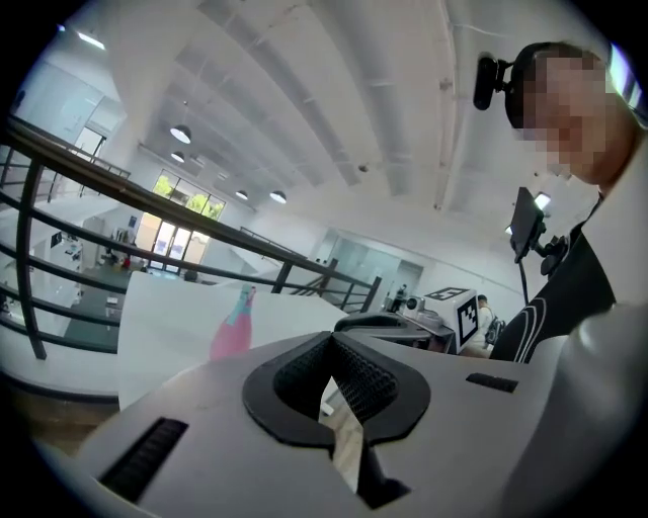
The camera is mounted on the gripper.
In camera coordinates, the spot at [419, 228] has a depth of 3.68 m.
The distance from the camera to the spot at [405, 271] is 5.55 m.
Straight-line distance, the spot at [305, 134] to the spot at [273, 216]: 3.80 m.
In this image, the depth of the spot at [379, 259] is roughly 5.87 m.
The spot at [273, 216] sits 6.37 m from the camera.
